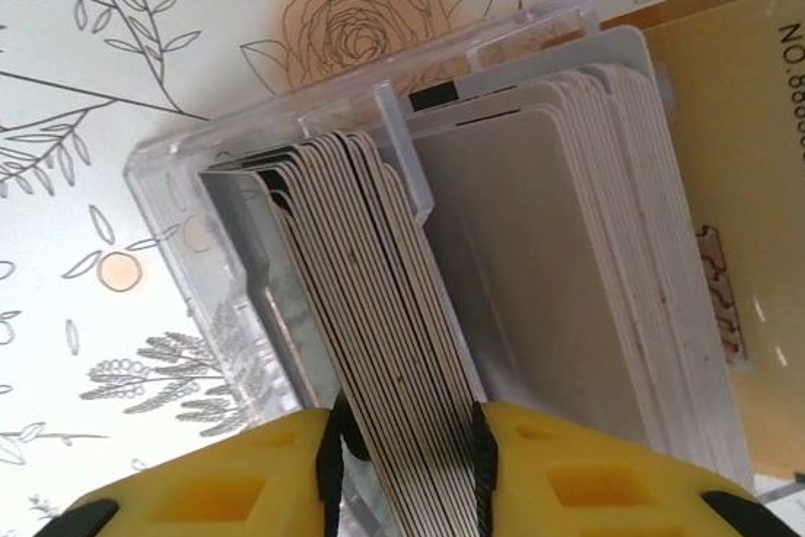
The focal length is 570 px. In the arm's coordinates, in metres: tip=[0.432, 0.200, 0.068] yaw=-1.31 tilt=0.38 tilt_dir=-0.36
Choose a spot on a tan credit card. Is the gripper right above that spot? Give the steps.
Tan credit card: at (761, 69)
Spot straight below the gripper: (405, 432)
Error right in the image ≈ 0.052 m
Error up in the image ≈ 0.058 m
Image right, in the arm's axes = (cos(yaw), sin(yaw)) = (cos(-1.31), sin(-1.31)) = (0.258, -0.966)
Image up, in the arm's axes = (-sin(yaw), cos(yaw)) = (0.966, 0.258)
Move = error right · image right + error up · image up = 0.052 · (0.258, -0.966) + 0.058 · (0.966, 0.258) = (0.069, -0.035) m
Target = tip + move = (0.432, 0.200) + (0.069, -0.035) = (0.501, 0.165) m
Distance to move = √(0.069² + (-0.035)²) = 0.077 m
Lined up (within 0.02 m)? 0.077 ≥ 0.02, so no
